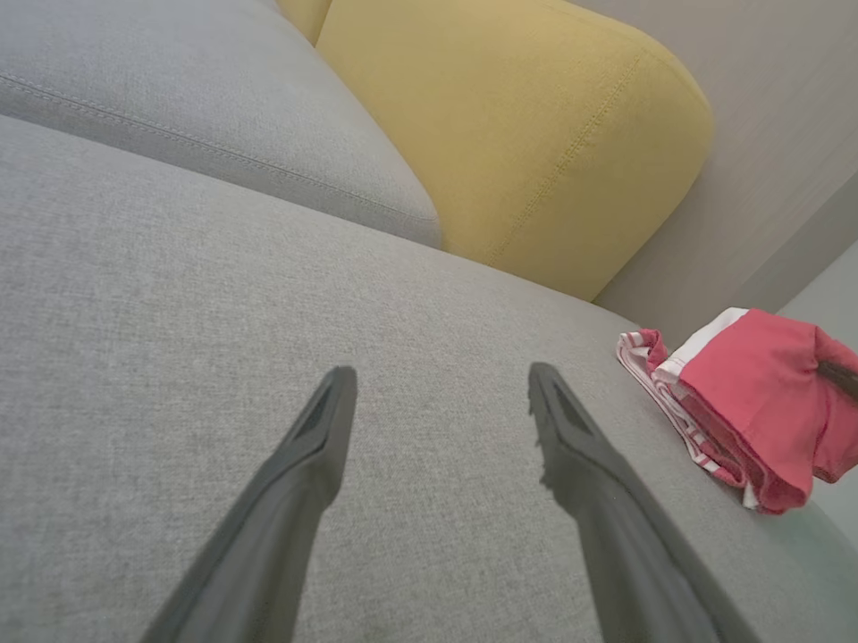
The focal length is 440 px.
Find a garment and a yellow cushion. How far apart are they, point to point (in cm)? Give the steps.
Garment: at (774, 430), depth ≈ 32.1 cm
Yellow cushion: at (535, 105), depth ≈ 59.2 cm
Offset across the image ≈ 40.8 cm
Depth offset = 59.2 − 32.1 = 27.1 cm
Distance = √(offset across the image² + depth offset²) = √(40.8² + 27.1²) = 49.0 cm
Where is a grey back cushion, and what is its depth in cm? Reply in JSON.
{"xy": [190, 81], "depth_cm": 44.3}
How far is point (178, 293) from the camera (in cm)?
18.2
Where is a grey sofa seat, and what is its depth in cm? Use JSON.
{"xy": [119, 304], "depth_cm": 16.2}
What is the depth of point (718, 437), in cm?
34.1
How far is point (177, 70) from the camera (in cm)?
44.3
